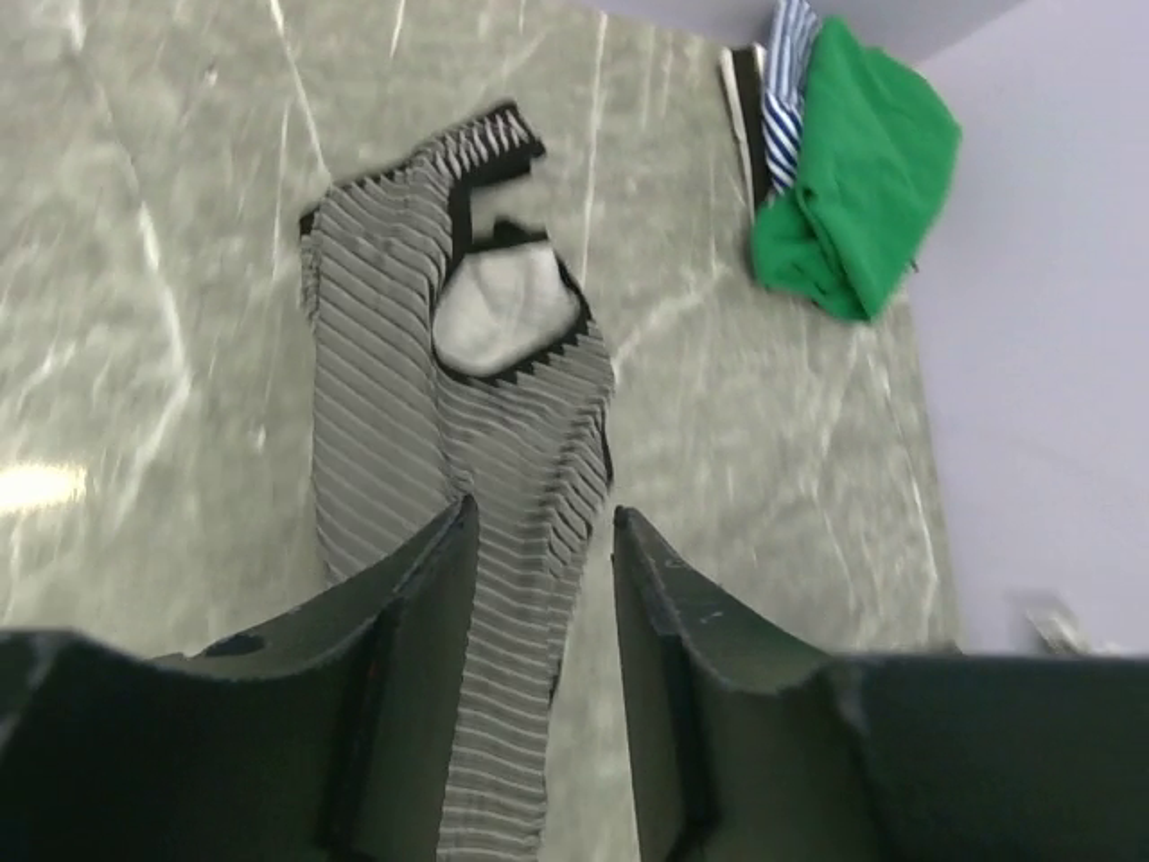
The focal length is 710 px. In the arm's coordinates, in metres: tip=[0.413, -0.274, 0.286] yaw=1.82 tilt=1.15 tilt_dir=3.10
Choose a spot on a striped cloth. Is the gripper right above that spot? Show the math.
Striped cloth: pixel (413, 431)
Going straight down, the gripper lands at: (288, 541)
Error right in the image ≈ 0.051 m
Error up in the image ≈ 0.059 m
Image right, in the arm's axes = (cos(yaw), sin(yaw)) = (cos(1.82), sin(1.82)) = (-0.247, 0.969)
Image up, in the arm's axes = (-sin(yaw), cos(yaw)) = (-0.969, -0.247)
Move = error right · image right + error up · image up = 0.051 · (-0.247, 0.969) + 0.059 · (-0.969, -0.247) = (-0.070, 0.035) m
New position = tip + move = (0.413, -0.274) + (-0.070, 0.035) = (0.343, -0.239) m
Length of the move = √((-0.070)² + 0.035²) = 0.078 m
Lined up (within 0.02 m)? 0.078 ≥ 0.02, so no
